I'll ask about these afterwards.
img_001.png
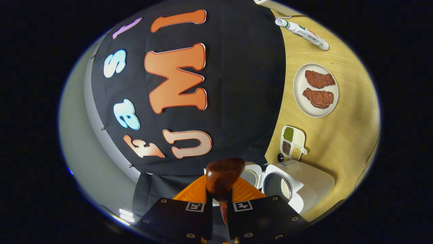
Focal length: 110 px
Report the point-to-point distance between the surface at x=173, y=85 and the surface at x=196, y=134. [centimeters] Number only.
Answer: 35.7
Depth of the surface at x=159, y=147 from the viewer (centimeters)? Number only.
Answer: 72.7
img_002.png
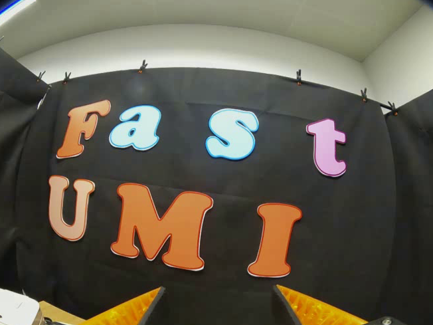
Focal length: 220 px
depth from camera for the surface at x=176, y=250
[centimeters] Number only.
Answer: 66.9
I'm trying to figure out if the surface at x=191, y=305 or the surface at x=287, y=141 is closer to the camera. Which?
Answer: surface at x=191, y=305
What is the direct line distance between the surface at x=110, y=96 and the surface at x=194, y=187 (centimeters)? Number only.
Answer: 70.1
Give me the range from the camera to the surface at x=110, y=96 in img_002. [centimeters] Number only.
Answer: 94.2
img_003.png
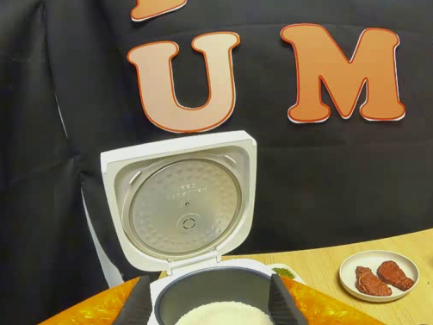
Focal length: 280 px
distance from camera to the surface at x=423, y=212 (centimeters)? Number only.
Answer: 70.7
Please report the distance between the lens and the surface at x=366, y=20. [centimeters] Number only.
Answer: 61.3
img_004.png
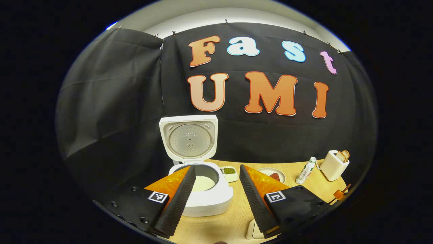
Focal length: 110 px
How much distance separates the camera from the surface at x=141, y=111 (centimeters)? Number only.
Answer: 69.2
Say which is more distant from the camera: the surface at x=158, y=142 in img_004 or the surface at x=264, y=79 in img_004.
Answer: surface at x=158, y=142 in img_004
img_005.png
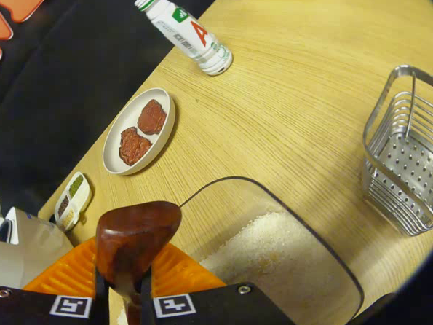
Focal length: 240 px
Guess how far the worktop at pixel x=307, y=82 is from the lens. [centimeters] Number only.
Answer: 27.5
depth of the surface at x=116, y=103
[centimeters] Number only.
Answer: 64.3
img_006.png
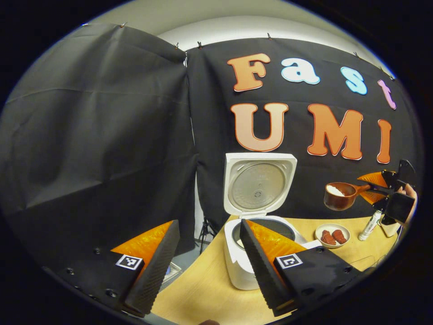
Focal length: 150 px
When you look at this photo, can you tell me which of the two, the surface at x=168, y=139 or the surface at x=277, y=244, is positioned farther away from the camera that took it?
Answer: surface at x=168, y=139
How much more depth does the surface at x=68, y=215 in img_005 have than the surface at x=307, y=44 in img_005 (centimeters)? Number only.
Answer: 19.1
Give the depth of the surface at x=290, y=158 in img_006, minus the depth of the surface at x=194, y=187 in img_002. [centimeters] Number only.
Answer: -33.2
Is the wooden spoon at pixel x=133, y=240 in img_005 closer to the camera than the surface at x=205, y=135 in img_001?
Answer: yes
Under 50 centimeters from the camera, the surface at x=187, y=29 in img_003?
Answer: no
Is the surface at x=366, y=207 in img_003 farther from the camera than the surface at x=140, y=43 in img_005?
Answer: yes
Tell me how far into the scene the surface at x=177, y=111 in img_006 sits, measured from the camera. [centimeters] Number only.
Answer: 84.4
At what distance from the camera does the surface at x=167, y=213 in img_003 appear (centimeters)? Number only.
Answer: 42.5
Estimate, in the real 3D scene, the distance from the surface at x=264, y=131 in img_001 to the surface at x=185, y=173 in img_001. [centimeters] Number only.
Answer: 84.0
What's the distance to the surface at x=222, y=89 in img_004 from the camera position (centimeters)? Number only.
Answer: 72.6
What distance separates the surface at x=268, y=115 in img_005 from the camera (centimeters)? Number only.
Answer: 29.8
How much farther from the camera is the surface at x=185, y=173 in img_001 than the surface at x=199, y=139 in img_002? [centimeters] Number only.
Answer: 12.3
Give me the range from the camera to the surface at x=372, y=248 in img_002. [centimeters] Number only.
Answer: 62.0
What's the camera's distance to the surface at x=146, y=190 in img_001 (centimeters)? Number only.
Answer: 76.5
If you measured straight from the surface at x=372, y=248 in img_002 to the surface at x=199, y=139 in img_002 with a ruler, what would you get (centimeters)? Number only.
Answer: 85.5
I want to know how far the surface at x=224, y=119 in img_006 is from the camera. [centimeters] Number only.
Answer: 92.3
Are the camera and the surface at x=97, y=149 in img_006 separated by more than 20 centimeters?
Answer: yes
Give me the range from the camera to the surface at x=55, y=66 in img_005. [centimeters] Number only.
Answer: 46.8
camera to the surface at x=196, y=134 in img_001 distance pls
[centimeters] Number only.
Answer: 66.6
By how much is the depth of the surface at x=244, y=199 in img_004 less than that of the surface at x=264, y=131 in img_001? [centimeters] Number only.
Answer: 33.6
